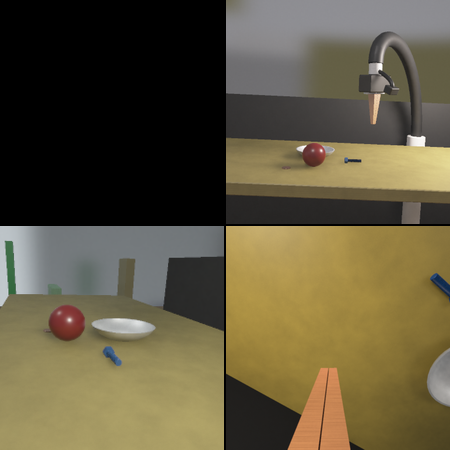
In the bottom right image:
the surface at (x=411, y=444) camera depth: 33.0 cm
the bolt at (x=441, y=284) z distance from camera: 18.9 cm
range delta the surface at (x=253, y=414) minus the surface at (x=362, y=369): 23.0 cm
